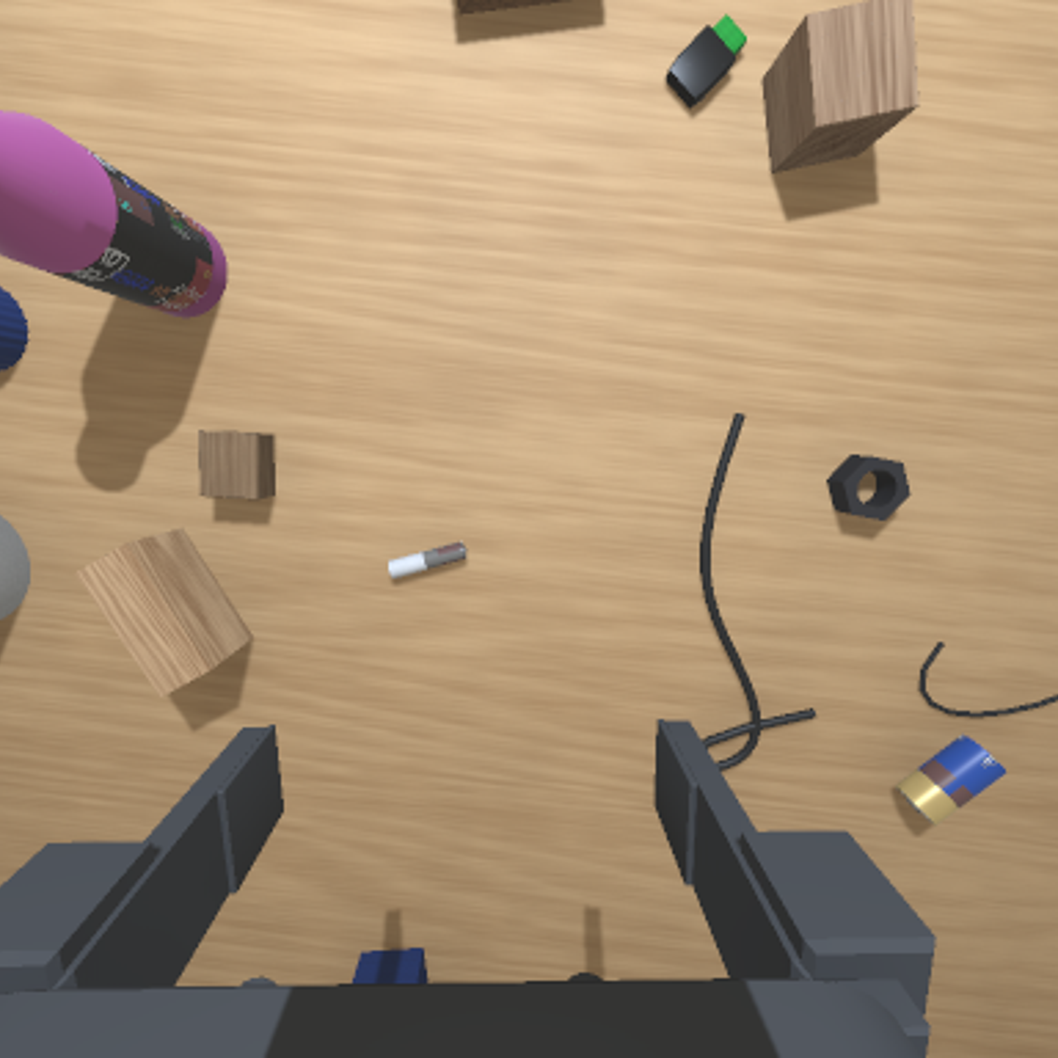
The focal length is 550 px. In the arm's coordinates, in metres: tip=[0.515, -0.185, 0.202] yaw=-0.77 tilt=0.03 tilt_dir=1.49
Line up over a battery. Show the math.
Battery: at (425, 560)
Where the gripper would land: (498, 557)
Error right in the picture ≈ -0.042 m
Error up in the picture ≈ 0.001 m
Picture right, in the arm's axes = (cos(yaw), sin(yaw)) = (cos(-0.77), sin(-0.77)) = (0.718, -0.696)
Picture up, in the arm's axes = (-sin(yaw), cos(yaw)) = (0.696, 0.718)
Move = error right · picture right + error up · picture up = -0.042 · (0.718, -0.696) + 0.001 · (0.696, 0.718) = (-0.029, 0.030) m
Goal = tip + move = (0.515, -0.185) + (-0.029, 0.030) = (0.486, -0.155) m
Length of the move = √((-0.029)² + 0.030²) = 0.042 m
Already lined up (within 0.02 m)? 0.042 ≥ 0.02, so no
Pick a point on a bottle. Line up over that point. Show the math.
Bottle: at (31, 194)
Where the gripper would land: (498, 557)
Error right in the picture ≈ -0.152 m
Error up in the picture ≈ 0.154 m
Picture right, in the arm's axes = (cos(yaw), sin(yaw)) = (cos(-0.77), sin(-0.77)) = (0.718, -0.696)
Picture up, in the arm's axes = (-sin(yaw), cos(yaw)) = (0.696, 0.718)
Move = error right · picture right + error up · picture up = -0.152 · (0.718, -0.696) + 0.154 · (0.696, 0.718) = (-0.002, 0.216) m
Goal = tip + move = (0.515, -0.185) + (-0.002, 0.216) = (0.513, 0.031) m
Length of the move = √((-0.002)² + 0.216²) = 0.216 m
Already lined up (within 0.02 m)? 0.216 ≥ 0.02, so no
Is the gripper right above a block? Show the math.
Block: at (235, 464)
Where the gripper would land: (498, 557)
Error right in the picture ≈ -0.138 m
Error up in the picture ≈ 0.059 m
Picture right, in the arm's axes = (cos(yaw), sin(yaw)) = (cos(-0.77), sin(-0.77)) = (0.718, -0.696)
Picture up, in the arm's axes = (-sin(yaw), cos(yaw)) = (0.696, 0.718)
Move = error right · picture right + error up · picture up = -0.138 · (0.718, -0.696) + 0.059 · (0.696, 0.718) = (-0.058, 0.138) m
Goal = tip + move = (0.515, -0.185) + (-0.058, 0.138) = (0.457, -0.047) m
Length of the move = √((-0.058)² + 0.138²) = 0.150 m
Lined up (within 0.02 m)? 0.150 ≥ 0.02, so no
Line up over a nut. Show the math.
Nut: at (883, 494)
Where the gripper would land: (498, 557)
Error right in the picture ≈ 0.213 m
Error up in the picture ≈ 0.033 m
Picture right, in the arm's axes = (cos(yaw), sin(yaw)) = (cos(-0.77), sin(-0.77)) = (0.718, -0.696)
Picture up, in the arm's axes = (-sin(yaw), cos(yaw)) = (0.696, 0.718)
Move = error right · picture right + error up · picture up = 0.213 · (0.718, -0.696) + 0.033 · (0.696, 0.718) = (0.176, -0.125) m
Goal = tip + move = (0.515, -0.185) + (0.176, -0.125) = (0.691, -0.310) m
Length of the move = √(0.176² + (-0.125)²) = 0.216 m
Already lined up (within 0.02 m)? 0.216 ≥ 0.02, so no
